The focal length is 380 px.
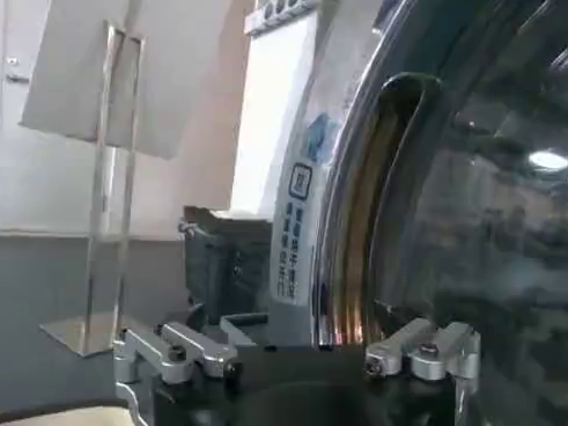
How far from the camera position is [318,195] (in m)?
0.249

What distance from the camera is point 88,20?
3.806ft

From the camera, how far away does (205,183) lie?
333.1 cm

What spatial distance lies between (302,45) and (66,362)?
1456mm

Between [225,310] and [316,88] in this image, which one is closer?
[316,88]

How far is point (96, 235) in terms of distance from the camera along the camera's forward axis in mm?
1296

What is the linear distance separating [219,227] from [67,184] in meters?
2.000

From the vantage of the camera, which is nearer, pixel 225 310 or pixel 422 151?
pixel 422 151

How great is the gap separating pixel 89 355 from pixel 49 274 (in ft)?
3.230

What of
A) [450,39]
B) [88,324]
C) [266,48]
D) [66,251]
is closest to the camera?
[450,39]

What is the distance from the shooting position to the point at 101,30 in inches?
47.05

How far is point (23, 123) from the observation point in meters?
1.133

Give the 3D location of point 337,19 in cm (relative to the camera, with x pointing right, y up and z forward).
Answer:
(3.4, 12.3, 24.6)

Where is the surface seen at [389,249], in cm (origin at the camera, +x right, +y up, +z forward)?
(7.2, -2.5, 26.5)

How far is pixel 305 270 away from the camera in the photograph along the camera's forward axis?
253 mm

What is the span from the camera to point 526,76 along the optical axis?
225 mm

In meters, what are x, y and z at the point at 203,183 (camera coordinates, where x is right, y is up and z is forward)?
(-0.705, 0.254, 3.318)

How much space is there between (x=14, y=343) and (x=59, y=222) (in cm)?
189.5

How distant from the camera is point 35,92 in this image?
3.692 ft

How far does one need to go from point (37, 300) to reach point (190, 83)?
111.6 cm

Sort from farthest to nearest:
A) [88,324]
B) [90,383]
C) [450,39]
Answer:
[88,324]
[90,383]
[450,39]

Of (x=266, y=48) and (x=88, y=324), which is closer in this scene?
(x=88, y=324)

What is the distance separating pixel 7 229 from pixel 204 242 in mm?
2089
